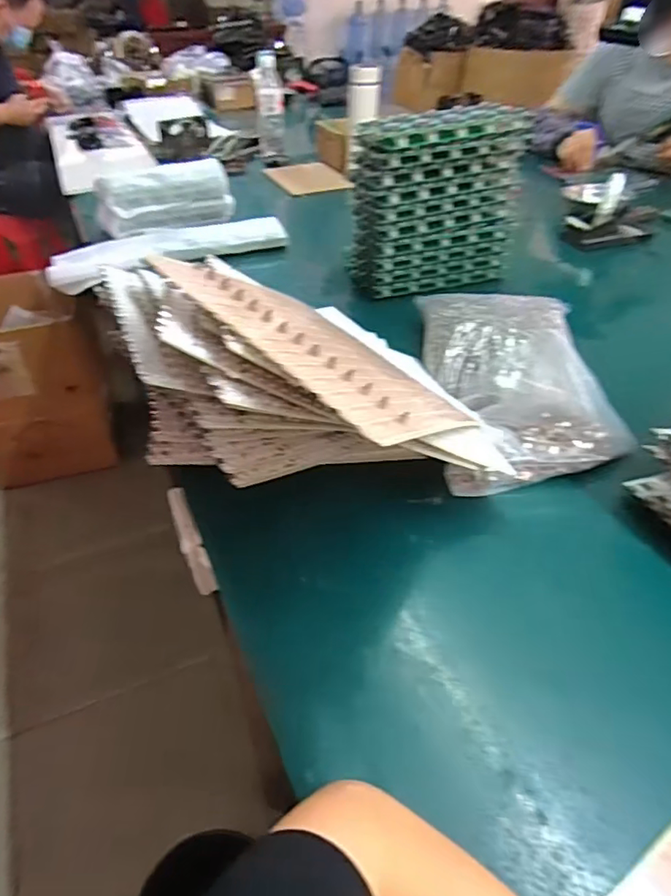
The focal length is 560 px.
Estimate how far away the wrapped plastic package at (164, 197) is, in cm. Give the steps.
Endpoints: (95, 209), (230, 189)
Real size ≈ 27.4 cm
Size in pixels = √((230 − 95)² + (209 − 189)²) = 136 px
Depth = focal length × real size / size in pixels = 560 × 27.4 / 136 = 112.8 cm
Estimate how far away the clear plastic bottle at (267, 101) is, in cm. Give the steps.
Endpoints: (264, 50), (275, 165)
Real size ≈ 32.0 cm
Size in pixels = √((275 − 264)² + (165 − 50)²) = 116 px
Depth = focal length × real size / size in pixels = 560 × 32.0 / 116 = 154.5 cm
